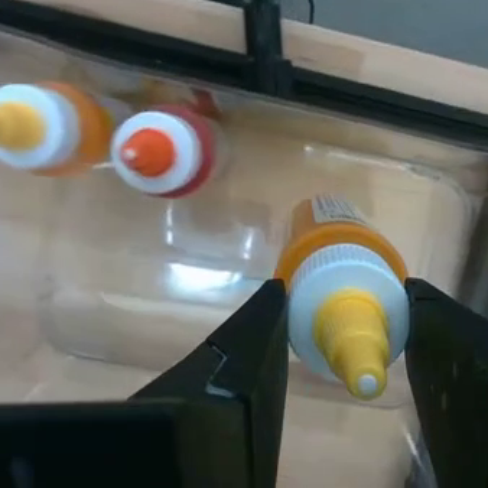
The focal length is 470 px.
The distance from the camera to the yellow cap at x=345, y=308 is 0.09 meters.
